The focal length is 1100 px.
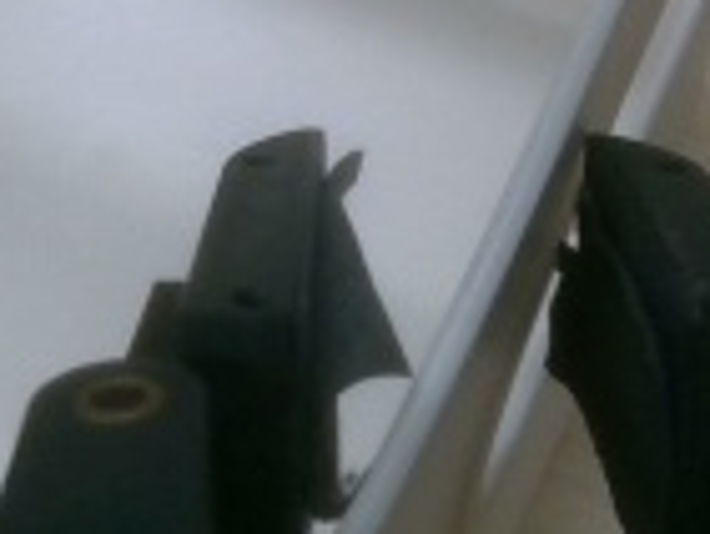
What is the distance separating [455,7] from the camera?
0.259 meters

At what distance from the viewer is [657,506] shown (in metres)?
0.078

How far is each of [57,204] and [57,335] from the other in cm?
3.2

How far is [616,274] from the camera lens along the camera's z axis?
85 millimetres

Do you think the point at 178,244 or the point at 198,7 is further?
the point at 198,7

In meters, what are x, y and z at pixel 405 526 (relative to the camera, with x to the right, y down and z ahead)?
(0.004, 0.019, 0.083)

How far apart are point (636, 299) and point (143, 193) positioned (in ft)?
0.606

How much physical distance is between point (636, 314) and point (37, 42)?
22.6cm

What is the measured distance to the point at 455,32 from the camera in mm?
257

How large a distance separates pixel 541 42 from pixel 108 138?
105mm

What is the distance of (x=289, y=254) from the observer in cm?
8.1

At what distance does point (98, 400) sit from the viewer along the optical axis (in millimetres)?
71

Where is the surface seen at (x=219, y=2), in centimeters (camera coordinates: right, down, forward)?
(-3.4, -6.7, 27.1)

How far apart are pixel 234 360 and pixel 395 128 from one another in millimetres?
179

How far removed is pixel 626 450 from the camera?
0.084 meters

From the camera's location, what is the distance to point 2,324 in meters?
0.244

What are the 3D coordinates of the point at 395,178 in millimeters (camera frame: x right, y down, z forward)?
(9, -20, 243)

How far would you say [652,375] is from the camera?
7.8 cm

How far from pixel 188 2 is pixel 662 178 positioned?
203mm
